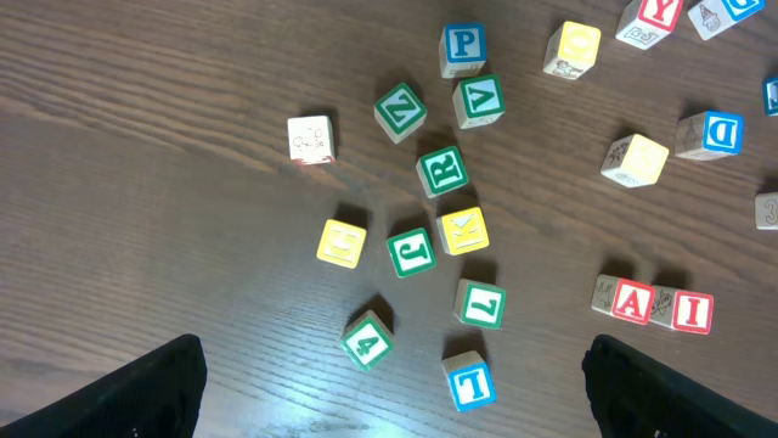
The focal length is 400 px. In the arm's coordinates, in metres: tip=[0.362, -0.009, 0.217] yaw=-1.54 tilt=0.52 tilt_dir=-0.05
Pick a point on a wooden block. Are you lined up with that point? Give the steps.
Wooden block: pixel (366, 341)
Where the gripper would land: (376, 278)
Gap right in the image ≈ -0.007 m
Gap up in the image ≈ -0.043 m
Image right, in the arm's axes = (cos(yaw), sin(yaw)) = (cos(-1.54), sin(-1.54)) = (0.031, -1.000)
Image up, in the arm's axes = (-sin(yaw), cos(yaw)) = (1.000, 0.031)
Move = gap right × image right + gap up × image up = -0.007 × (0.031, -1.000) + (-0.043) × (1.000, 0.031) = (-0.043, 0.006) m
New position = tip + move = (0.362, -0.009) + (-0.043, 0.006) = (0.319, -0.003) m
Length of the move = √((-0.043)² + 0.006²) = 0.043 m
Lined up (within 0.02 m)? 0.043 ≥ 0.02, so no
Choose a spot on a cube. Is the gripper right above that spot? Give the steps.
Cube: pixel (466, 369)
Where the gripper would land: (376, 278)
Gap right in the image ≈ 0.066 m
Gap up in the image ≈ -0.063 m
Image right, in the arm's axes = (cos(yaw), sin(yaw)) = (cos(-1.54), sin(-1.54)) = (0.031, -1.000)
Image up, in the arm's axes = (-sin(yaw), cos(yaw)) = (1.000, 0.031)
Move = gap right × image right + gap up × image up = 0.066 × (0.031, -1.000) + (-0.063) × (1.000, 0.031) = (-0.061, -0.068) m
New position = tip + move = (0.362, -0.009) + (-0.061, -0.068) = (0.301, -0.077) m
Length of the move = √((-0.061)² + (-0.068)²) = 0.091 m
Lined up (within 0.02 m)? 0.091 ≥ 0.02, so no
